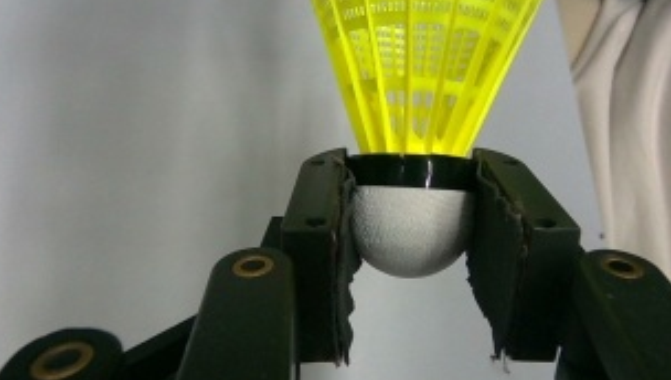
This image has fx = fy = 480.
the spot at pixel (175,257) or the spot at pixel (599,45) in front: The spot at pixel (175,257).
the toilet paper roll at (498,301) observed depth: No toilet paper roll visible.
